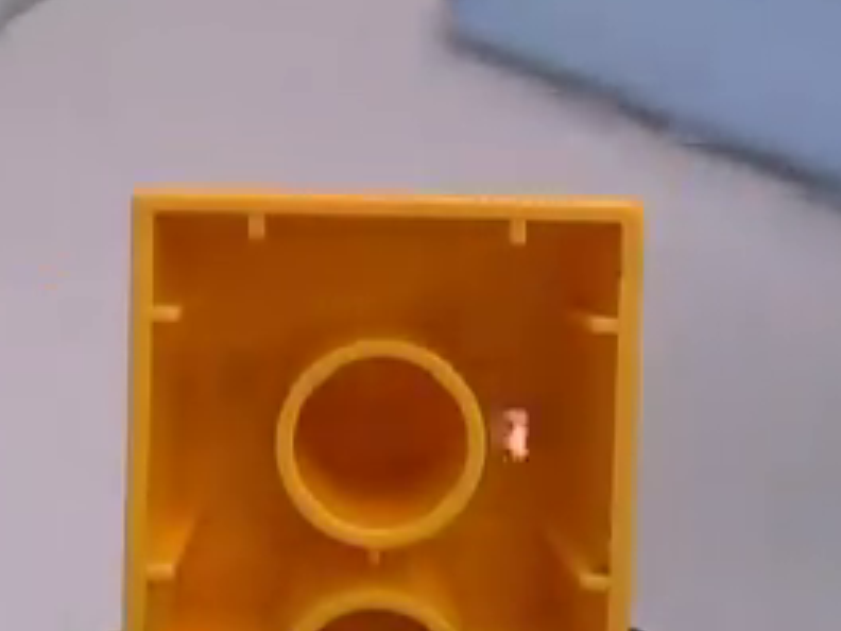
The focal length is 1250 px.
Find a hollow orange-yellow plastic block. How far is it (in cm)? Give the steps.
Pixel: (377, 578)
Edge pixels: (126, 598), (630, 609)
Size in pixels = sqrt((630 - 126)^2 + (609 - 598)^2) = 504 px
Actual size: about 3.0 cm
Depth = focal length * actual size / size in pixels = 1250 * 3.0 / 504 = 7.4 cm
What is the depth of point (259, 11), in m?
0.677
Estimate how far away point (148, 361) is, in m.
0.075
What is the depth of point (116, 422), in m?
0.441
